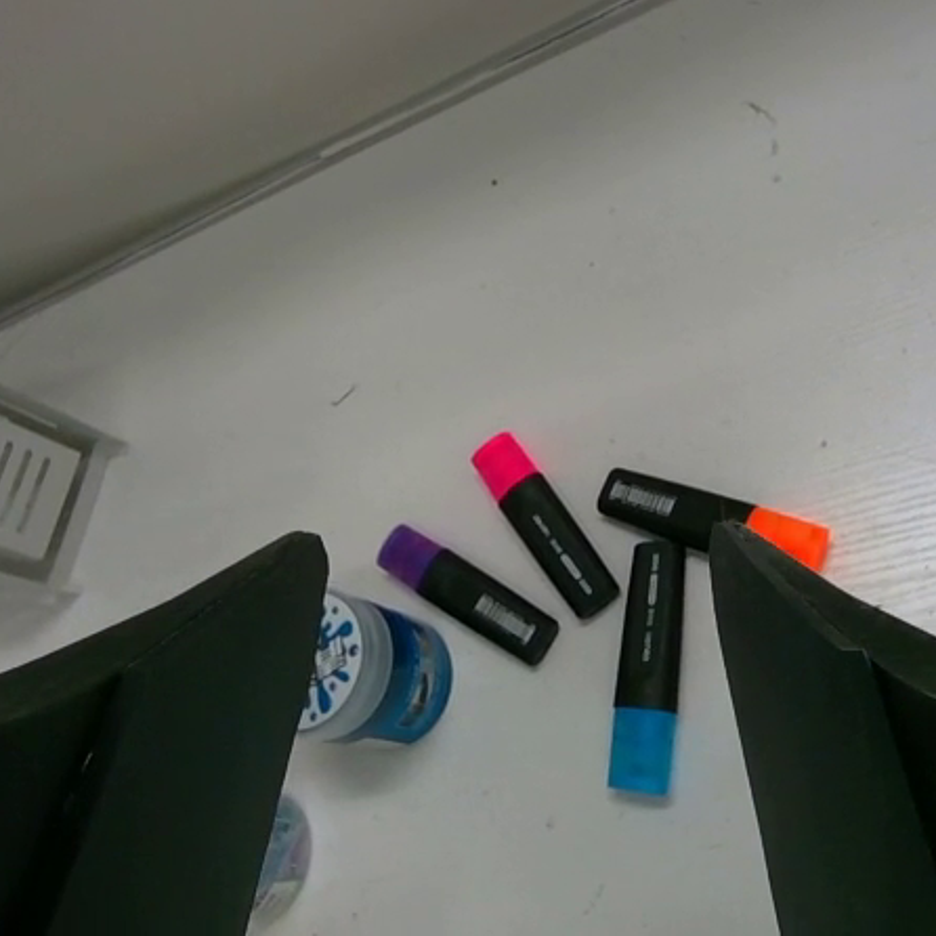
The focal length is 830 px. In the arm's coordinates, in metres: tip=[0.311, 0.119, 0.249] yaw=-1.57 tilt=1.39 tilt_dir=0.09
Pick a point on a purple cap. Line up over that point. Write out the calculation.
Purple cap: pixel (408, 552)
Spot straight below the gripper: (781, 731)
Offset right in the picture ≈ -0.169 m
Offset up in the picture ≈ 0.097 m
Picture right, in the arm's axes = (cos(yaw), sin(yaw)) = (cos(-1.57), sin(-1.57)) = (0.001, -1.000)
Picture up, in the arm's axes = (-sin(yaw), cos(yaw)) = (1.000, 0.001)
Move = offset right · picture right + offset up · picture up = -0.169 · (0.001, -1.000) + 0.097 · (1.000, 0.001) = (0.097, 0.169) m
Target = tip + move = (0.311, 0.119) + (0.097, 0.169) = (0.408, 0.288) m
Length of the move = √(0.097² + 0.169²) = 0.195 m
Lined up already (within 0.02 m)? 0.195 ≥ 0.02, so no
